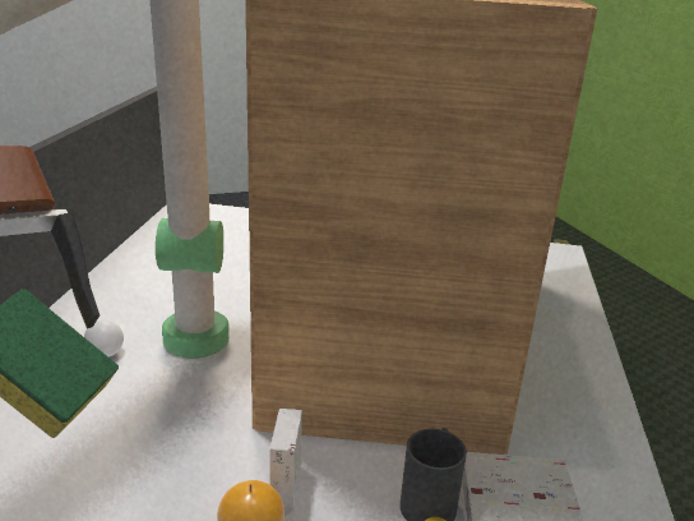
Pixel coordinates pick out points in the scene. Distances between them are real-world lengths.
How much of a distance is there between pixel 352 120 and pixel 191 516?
19.46 inches

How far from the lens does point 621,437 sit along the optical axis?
38.19 inches

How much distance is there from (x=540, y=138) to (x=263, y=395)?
483mm

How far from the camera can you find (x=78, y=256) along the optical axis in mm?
559

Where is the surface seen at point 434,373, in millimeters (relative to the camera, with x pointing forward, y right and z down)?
(878, 113, 146)

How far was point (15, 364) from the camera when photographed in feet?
1.563

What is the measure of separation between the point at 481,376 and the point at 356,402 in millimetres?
169

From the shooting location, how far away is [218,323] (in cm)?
112.7

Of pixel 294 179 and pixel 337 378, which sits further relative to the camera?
pixel 337 378

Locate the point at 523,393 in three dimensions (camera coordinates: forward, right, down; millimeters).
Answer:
(1052, 274, 207)

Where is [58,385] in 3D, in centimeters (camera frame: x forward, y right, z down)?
(48.4, -20.3, 8.8)

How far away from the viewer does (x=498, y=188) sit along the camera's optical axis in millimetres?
763

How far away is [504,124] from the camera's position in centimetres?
73.2

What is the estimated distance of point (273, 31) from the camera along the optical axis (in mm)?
714

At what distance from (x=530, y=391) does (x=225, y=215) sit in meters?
0.869

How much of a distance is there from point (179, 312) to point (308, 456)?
333 mm

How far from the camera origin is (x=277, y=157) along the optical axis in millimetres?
773

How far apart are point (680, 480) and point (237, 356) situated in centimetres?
179.6

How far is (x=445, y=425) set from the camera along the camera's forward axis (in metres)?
0.912
